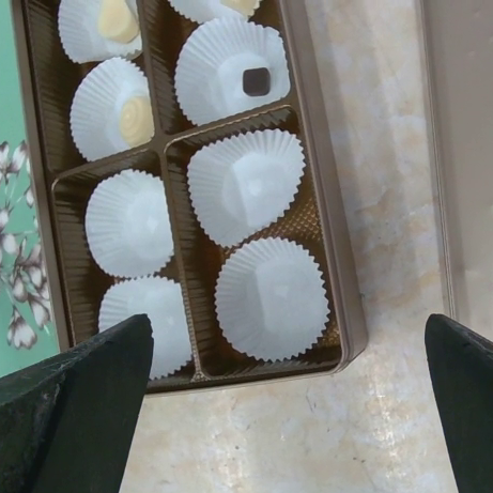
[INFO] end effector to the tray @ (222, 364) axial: 6.2 cm.
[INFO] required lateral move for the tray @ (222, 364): Left.
